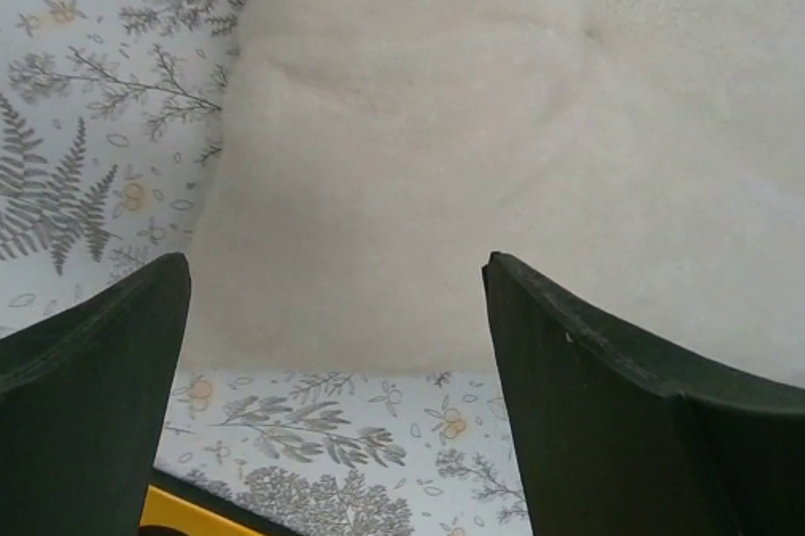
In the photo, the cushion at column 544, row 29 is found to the right of the gripper.
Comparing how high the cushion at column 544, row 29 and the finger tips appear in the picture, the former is higher.
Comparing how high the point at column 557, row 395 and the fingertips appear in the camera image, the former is lower.
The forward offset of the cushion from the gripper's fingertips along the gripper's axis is 14.2 centimeters.
